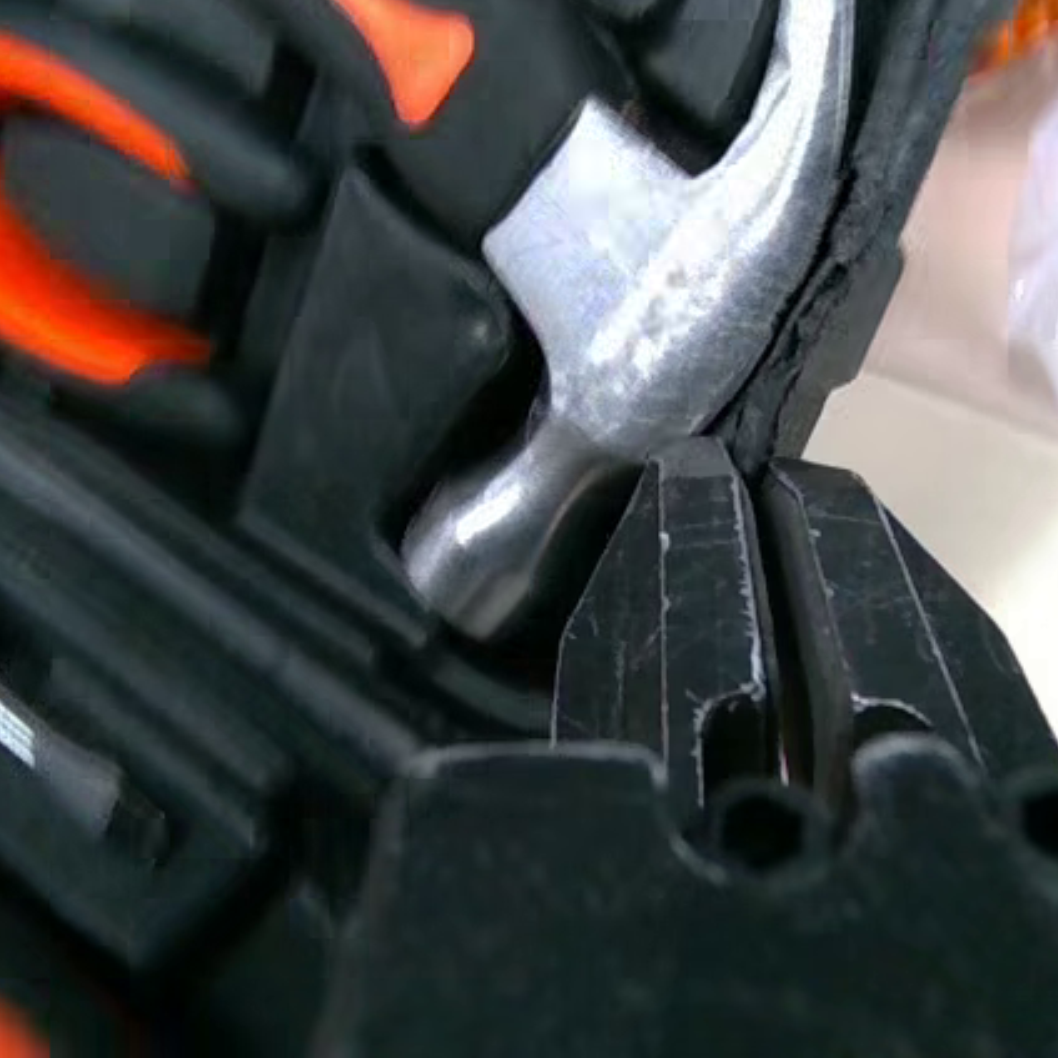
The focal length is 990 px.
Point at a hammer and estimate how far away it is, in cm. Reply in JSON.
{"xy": [652, 273], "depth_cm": 11.5}
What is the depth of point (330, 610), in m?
0.144
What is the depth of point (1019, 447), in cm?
21.6
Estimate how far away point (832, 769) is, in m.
0.065
